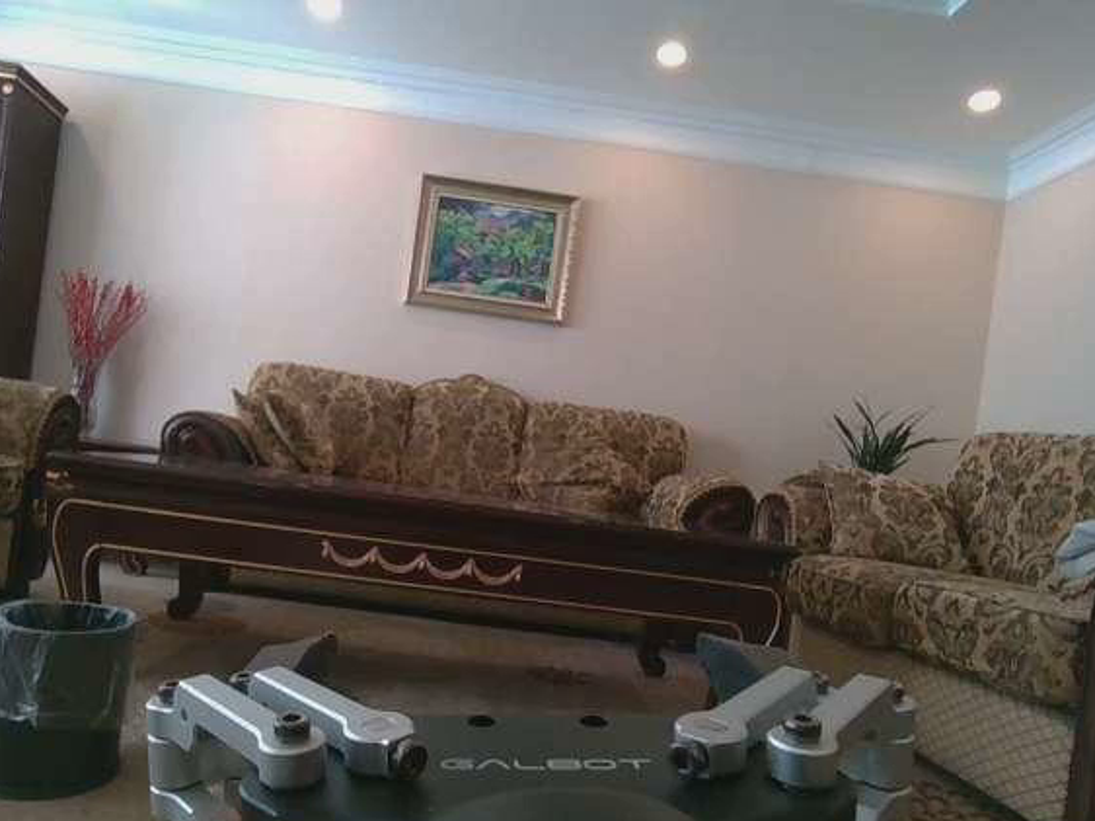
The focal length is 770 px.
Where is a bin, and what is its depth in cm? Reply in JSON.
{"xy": [47, 693], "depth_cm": 114.3}
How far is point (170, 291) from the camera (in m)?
3.73
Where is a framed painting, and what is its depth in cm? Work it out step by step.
Position in the image: (493, 248)
Opposite edges: (416, 239), (571, 260)
Size in the image = sqrt((571 - 416)^2 + (260 - 239)^2) = 156 px
True size: about 77.2 cm
Depth = focal length * true size / size in the image = 770 * 77.2 / 156 = 381.1 cm
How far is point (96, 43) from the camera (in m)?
3.71
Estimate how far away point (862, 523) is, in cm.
242.2
